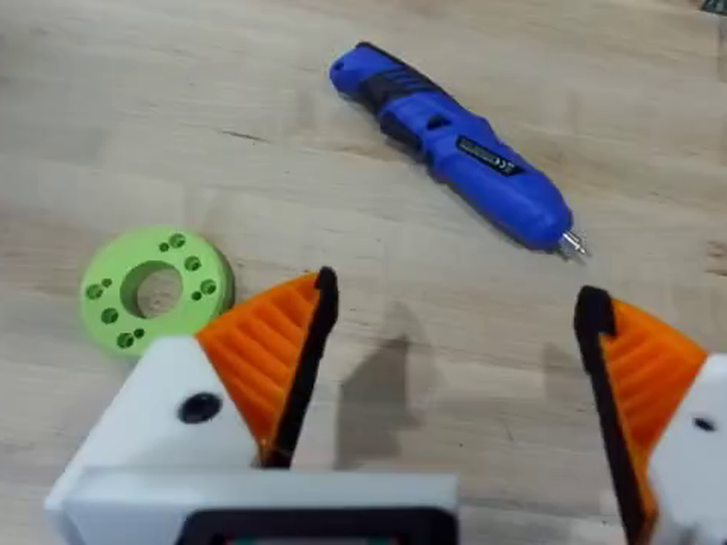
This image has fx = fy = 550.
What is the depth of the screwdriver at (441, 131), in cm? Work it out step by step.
Real size ≈ 22.1 cm
Edges: (349, 50), (580, 255)
Apparent size = √((580 - 349)² + (255 - 50)²) = 309 px
Depth = focal length × real size / apparent size = 550 × 22.1 / 309 = 39.3 cm
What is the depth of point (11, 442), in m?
0.336
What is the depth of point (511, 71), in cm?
44.1
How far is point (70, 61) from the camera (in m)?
0.411
